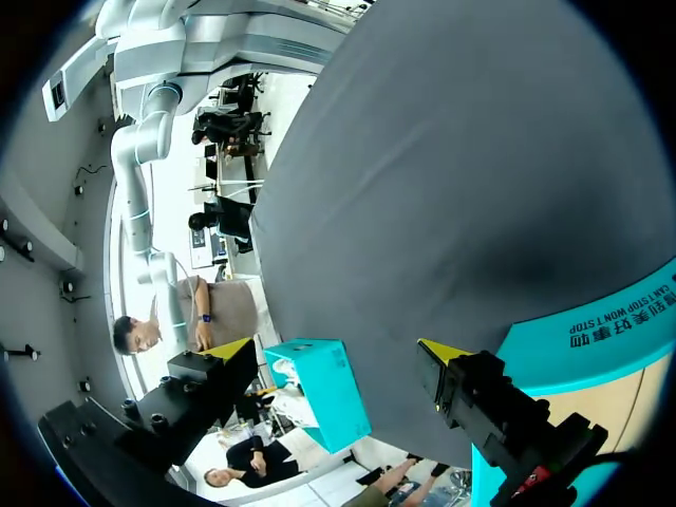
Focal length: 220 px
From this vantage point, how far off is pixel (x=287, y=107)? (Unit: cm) Looks like 229.1 cm.
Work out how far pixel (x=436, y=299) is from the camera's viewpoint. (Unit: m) Roughly 0.303 m.
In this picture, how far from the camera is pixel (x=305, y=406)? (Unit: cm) I'd say 52.2 cm.
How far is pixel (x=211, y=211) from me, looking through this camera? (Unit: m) It's about 1.937 m away.
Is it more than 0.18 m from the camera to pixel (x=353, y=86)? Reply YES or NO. YES.
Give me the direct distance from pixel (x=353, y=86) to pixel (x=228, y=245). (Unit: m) The distance is about 2.648 m.
